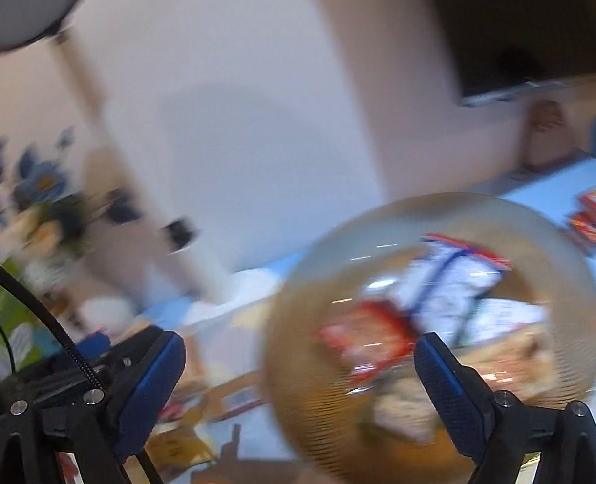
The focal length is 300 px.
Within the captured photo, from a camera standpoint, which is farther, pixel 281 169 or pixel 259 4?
pixel 281 169

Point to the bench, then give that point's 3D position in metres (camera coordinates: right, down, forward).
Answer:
[543, 189], at (0.362, -0.081, 0.326)

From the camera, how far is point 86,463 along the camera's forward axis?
4.1 centimetres

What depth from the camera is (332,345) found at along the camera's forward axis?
0.25 m

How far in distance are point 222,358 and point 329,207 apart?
0.25 meters

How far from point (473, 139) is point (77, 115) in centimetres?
56.9

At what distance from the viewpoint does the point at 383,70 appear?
1.045 feet

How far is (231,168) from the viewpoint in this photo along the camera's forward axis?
378mm

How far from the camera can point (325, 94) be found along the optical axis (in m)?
0.34

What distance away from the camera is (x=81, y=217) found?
35.4cm

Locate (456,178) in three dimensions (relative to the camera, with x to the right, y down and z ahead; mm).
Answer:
(241, -99, 404)

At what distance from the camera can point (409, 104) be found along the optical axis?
13.51 inches

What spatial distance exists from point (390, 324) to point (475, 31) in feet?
0.98

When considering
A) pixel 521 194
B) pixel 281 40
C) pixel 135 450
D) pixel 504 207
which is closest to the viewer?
pixel 135 450

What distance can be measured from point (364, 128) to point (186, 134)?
229mm

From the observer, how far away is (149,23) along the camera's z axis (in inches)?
10.30

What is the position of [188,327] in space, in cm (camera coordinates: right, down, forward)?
(-13.9, 10.8, 35.0)

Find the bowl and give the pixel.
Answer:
[299,365]

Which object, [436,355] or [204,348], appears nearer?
[436,355]
